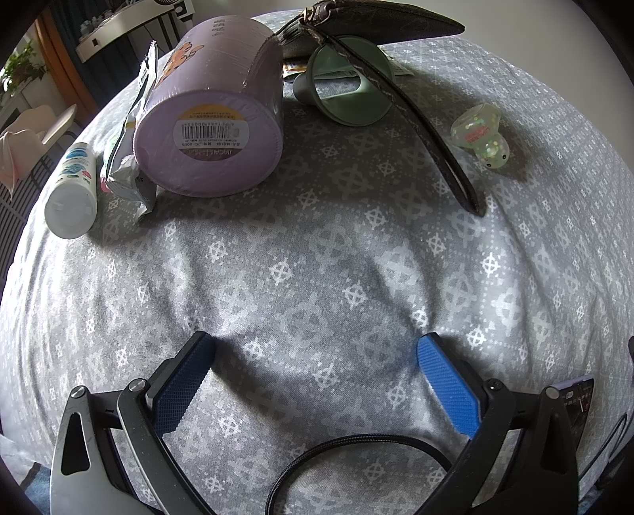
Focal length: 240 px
Q: distance between the surface at (406, 286) and the grey patterned cloth at pixel (317, 246)? Give it in mm. Return JSON. Answer: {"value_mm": 57}
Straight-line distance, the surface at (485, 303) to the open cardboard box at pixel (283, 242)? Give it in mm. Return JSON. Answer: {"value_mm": null}
How far does the camera sit from the surface at (378, 328)? Give it in mm. Return JSON. Answer: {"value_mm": 127}
